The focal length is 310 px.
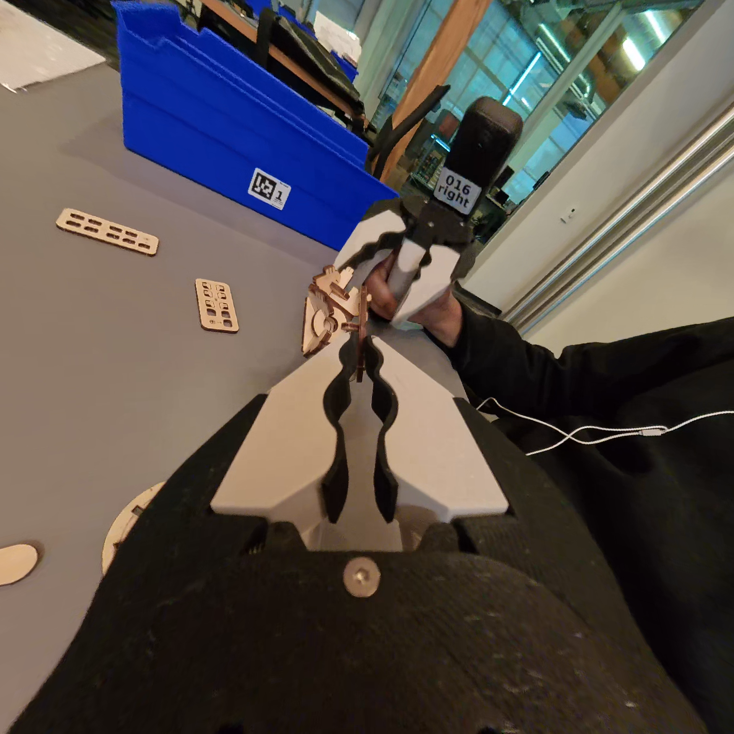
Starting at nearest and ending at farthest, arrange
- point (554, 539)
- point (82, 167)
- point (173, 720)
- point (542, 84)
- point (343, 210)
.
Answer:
point (173, 720), point (554, 539), point (82, 167), point (343, 210), point (542, 84)

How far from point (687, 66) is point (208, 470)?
3564 millimetres

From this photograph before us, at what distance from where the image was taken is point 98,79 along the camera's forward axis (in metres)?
0.36

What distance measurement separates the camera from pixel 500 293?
3.19 m

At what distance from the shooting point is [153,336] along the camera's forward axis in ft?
0.62

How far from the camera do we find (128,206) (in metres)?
0.25

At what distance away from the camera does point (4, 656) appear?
94 millimetres

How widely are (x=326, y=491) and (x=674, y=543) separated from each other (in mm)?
299

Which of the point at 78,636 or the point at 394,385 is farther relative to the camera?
the point at 394,385

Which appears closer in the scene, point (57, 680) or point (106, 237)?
point (57, 680)

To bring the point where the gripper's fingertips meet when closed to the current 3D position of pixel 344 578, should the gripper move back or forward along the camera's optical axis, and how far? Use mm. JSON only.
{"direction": "back", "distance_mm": 103}

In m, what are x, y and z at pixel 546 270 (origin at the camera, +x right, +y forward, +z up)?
(1.763, 3.019, 0.946)

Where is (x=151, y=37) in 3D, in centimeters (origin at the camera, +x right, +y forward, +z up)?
(-21.8, 31.2, 33.4)

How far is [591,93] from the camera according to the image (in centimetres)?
360.6

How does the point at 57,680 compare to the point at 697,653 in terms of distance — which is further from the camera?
the point at 697,653

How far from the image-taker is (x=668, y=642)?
0.20 m

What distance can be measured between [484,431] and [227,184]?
38.3cm

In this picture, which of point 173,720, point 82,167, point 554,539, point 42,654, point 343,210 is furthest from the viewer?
point 343,210

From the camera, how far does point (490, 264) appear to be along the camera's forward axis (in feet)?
9.79

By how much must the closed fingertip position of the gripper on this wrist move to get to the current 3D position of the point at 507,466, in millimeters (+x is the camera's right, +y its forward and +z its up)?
(34, -79, -38)

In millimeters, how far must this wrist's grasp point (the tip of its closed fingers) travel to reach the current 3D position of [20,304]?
182

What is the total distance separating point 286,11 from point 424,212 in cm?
236.3

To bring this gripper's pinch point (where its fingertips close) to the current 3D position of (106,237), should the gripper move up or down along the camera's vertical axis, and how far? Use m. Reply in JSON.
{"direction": "up", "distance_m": 0.076}

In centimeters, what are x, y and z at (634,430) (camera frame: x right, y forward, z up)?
(25.6, 29.4, -6.1)

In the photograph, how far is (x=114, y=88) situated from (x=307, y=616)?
578 mm

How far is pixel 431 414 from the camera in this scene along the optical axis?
88mm

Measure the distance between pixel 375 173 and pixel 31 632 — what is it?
216.4 cm
